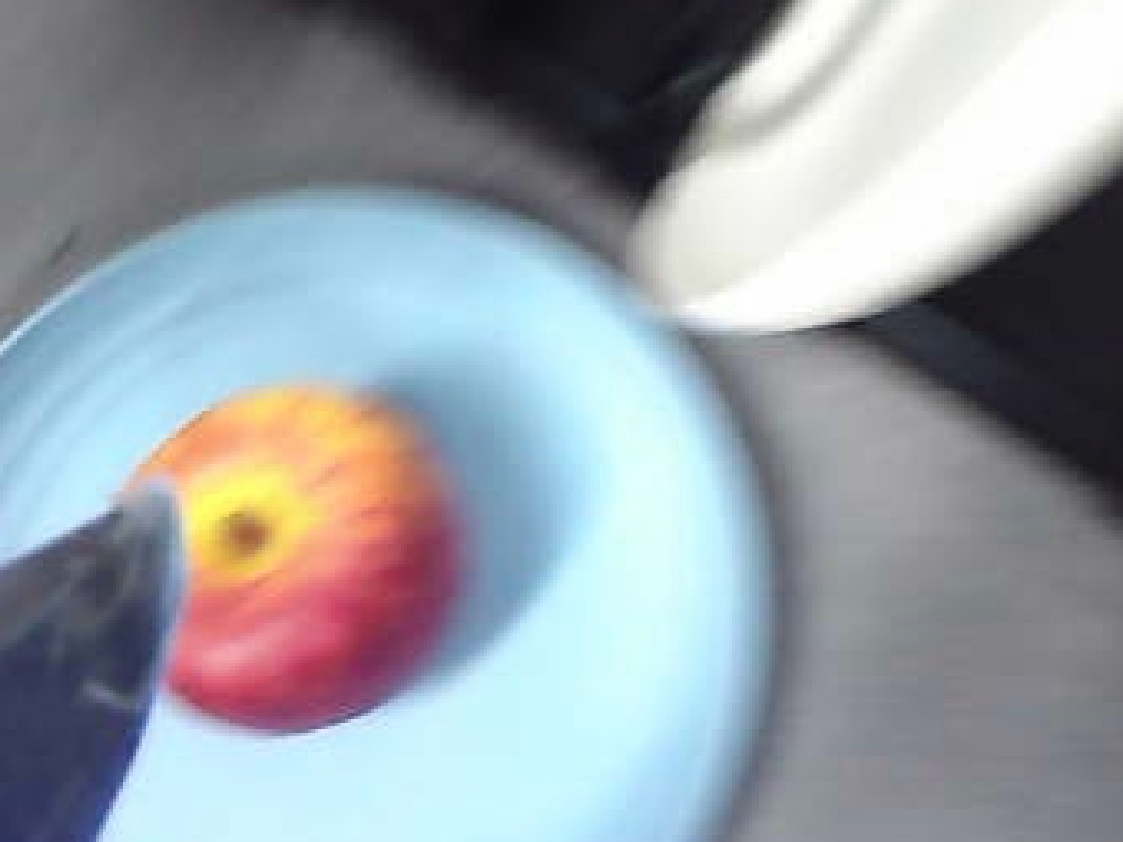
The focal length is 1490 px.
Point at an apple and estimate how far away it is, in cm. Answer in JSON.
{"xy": [289, 555], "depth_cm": 28.4}
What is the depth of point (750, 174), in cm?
28.2
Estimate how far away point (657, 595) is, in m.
0.35
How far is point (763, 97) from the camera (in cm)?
28.7
